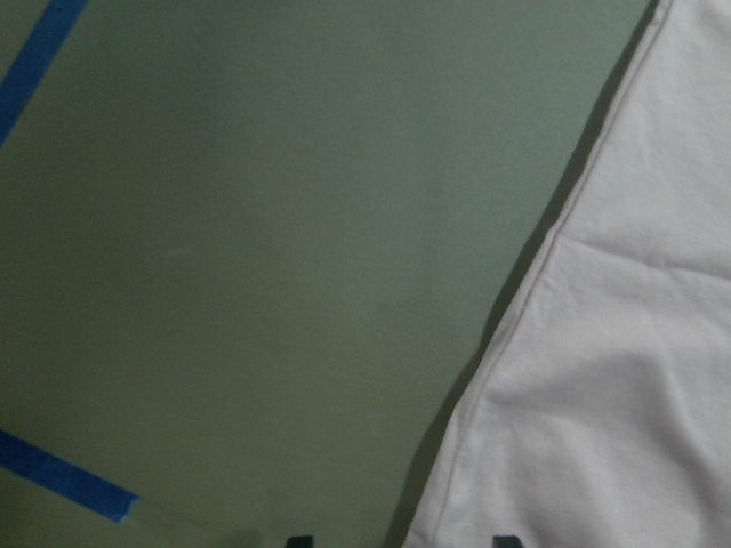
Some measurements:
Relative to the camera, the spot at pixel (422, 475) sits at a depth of 0.18 m.
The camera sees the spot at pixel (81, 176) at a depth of 0.17 m.
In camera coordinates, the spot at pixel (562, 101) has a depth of 0.18 m.
